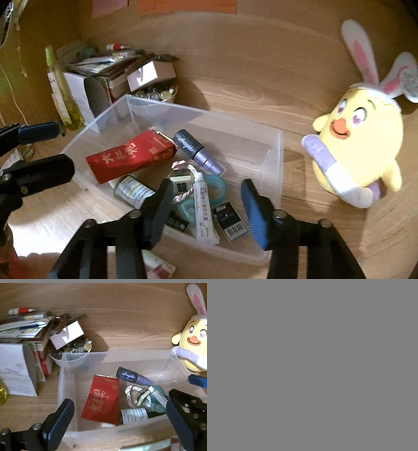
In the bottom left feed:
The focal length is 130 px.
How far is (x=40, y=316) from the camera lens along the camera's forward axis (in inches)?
9.72

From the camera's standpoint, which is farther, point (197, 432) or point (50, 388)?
point (50, 388)

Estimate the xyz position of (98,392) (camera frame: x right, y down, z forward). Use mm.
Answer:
(-10, 47, 231)

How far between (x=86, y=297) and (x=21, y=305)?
6.95 inches

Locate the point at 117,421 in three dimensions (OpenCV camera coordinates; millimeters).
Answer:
(19, 80, 174)

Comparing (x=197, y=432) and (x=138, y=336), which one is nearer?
(x=197, y=432)

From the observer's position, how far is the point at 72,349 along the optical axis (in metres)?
0.29

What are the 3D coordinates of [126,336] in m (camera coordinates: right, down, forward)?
(0.070, -0.093, 0.377)

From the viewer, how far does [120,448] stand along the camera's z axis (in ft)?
0.62

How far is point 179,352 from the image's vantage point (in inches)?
12.56

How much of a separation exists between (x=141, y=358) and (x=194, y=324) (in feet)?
0.68

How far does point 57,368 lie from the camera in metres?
0.33

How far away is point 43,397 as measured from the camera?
25.8 centimetres

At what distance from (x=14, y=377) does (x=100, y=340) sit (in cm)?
25.5

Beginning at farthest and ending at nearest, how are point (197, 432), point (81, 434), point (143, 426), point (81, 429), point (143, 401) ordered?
point (143, 401), point (81, 429), point (143, 426), point (81, 434), point (197, 432)

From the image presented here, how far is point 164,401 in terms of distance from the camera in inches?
8.85

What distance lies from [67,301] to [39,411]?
26.1 cm

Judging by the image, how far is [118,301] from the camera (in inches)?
11.87

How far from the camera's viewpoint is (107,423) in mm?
168

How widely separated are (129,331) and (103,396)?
227 mm

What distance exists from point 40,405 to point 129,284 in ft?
1.16

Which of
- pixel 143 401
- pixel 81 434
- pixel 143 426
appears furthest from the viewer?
pixel 143 401

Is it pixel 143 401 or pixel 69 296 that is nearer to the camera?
pixel 143 401
